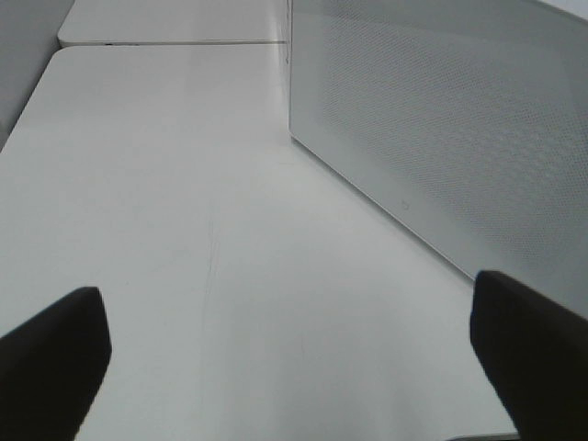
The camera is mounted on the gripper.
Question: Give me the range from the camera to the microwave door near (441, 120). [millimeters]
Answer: 358

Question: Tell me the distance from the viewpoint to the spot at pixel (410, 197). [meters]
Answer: 0.434

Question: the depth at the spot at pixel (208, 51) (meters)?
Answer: 0.688

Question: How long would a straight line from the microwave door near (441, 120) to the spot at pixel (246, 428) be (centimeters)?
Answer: 27.8

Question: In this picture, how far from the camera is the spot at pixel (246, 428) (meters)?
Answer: 0.340

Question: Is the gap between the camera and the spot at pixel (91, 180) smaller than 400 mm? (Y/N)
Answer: N

